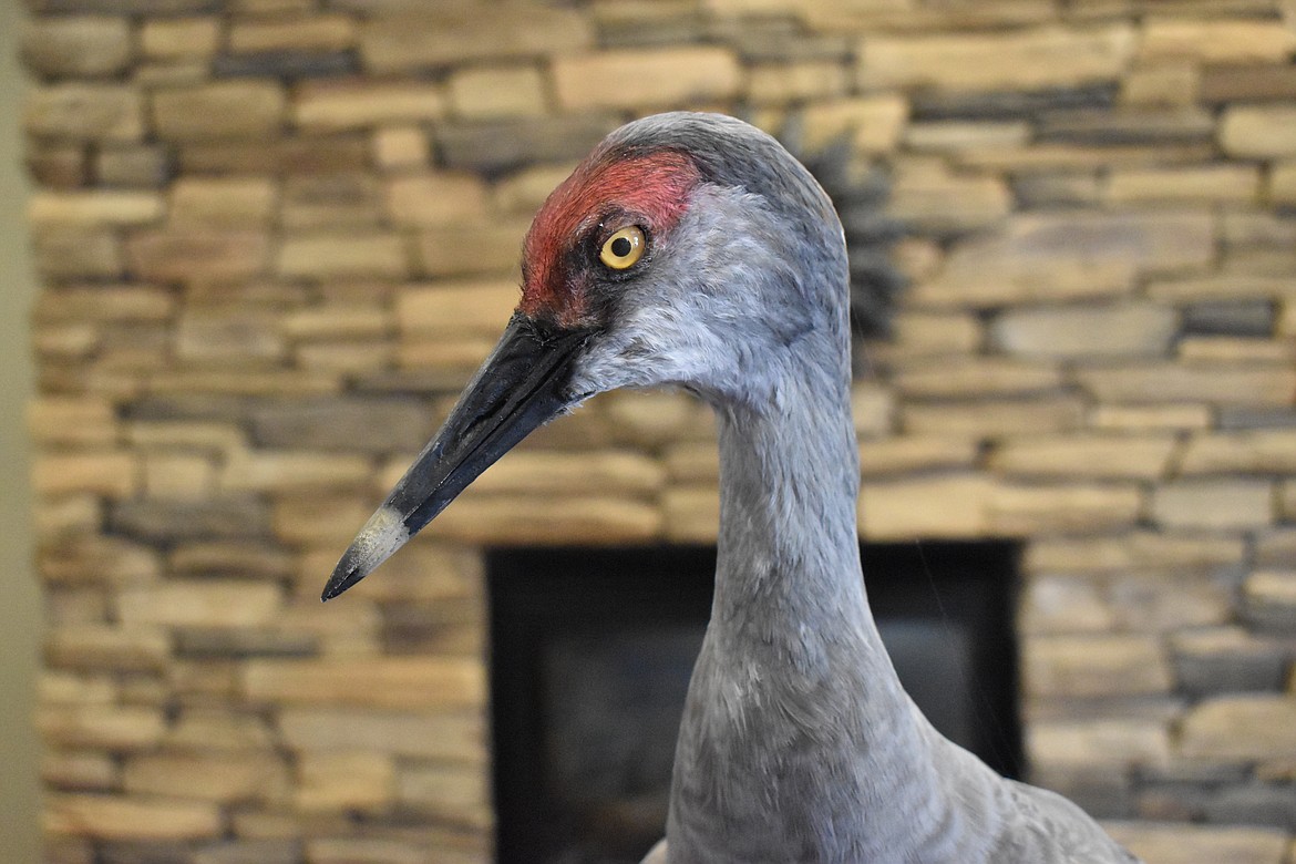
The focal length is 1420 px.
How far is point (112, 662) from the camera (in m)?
2.19
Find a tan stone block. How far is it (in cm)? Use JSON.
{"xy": [1068, 258], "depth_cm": 192.2}
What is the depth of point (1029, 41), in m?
1.90
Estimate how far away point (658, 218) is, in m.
0.75
